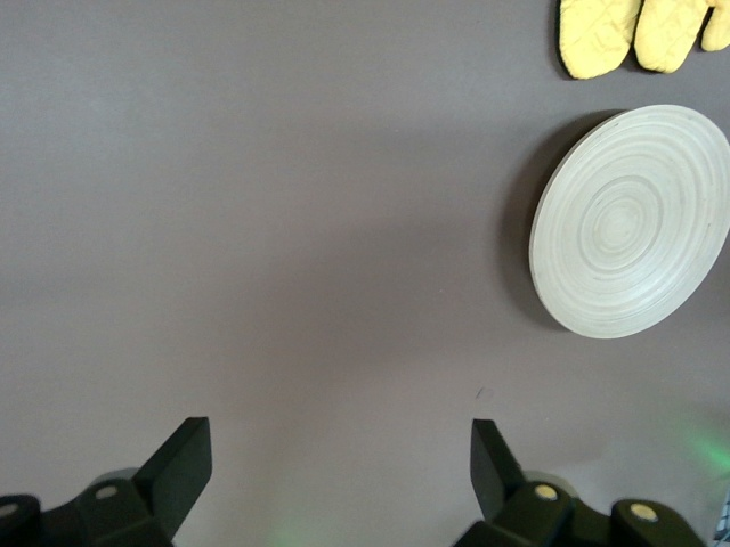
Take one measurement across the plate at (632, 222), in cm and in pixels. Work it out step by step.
Actual span ≈ 29.7 cm
Opposite edges: (573, 331), (691, 109)
Span in pixels = sqrt((691 - 573)^2 + (331 - 109)^2) = 251 px
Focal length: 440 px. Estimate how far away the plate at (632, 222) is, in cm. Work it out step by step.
Depth = focal length * actual span / span in pixels = 440 * 29.7 / 251 = 52.1 cm
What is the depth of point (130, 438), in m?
0.525
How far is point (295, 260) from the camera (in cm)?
50.3
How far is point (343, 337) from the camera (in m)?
0.550
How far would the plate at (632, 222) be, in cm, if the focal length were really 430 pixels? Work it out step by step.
Depth = focal length * actual span / span in pixels = 430 * 29.7 / 251 = 50.9 cm
